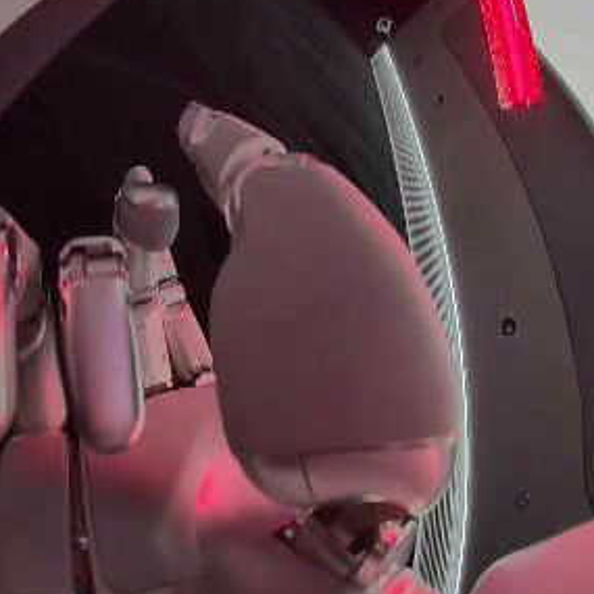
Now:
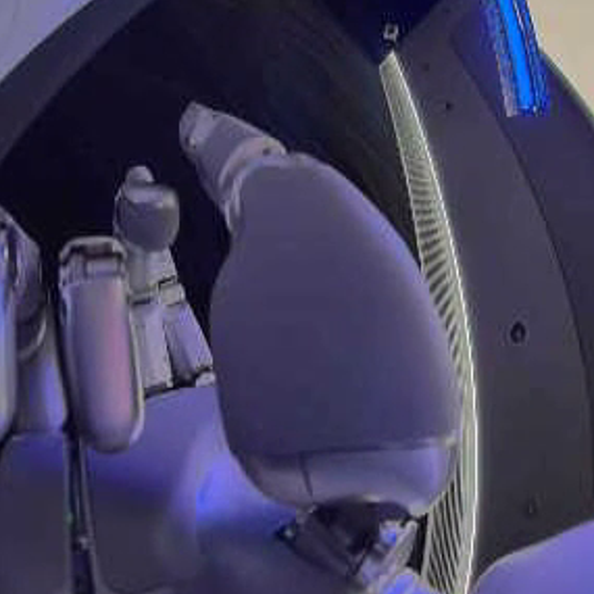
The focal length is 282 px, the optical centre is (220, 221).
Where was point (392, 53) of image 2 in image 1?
[384, 45]
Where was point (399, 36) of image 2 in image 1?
[391, 29]
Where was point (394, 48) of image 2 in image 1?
[386, 41]
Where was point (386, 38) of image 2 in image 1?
[378, 31]
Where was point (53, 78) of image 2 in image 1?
[29, 62]
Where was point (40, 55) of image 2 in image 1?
[14, 37]
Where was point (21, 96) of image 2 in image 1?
out of view
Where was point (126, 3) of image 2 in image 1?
out of view
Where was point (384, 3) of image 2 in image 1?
out of view
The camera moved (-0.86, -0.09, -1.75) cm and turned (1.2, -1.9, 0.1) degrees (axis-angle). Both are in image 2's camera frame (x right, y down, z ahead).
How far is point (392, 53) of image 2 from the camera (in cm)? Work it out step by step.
Match in image 1: (384, 45)
Lens distortion: too large to triangulate
Depth ≈ 241.6 cm
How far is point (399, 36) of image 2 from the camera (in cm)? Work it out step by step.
Match in image 1: (391, 29)
Lens distortion: too large to triangulate
Depth ≈ 234.0 cm
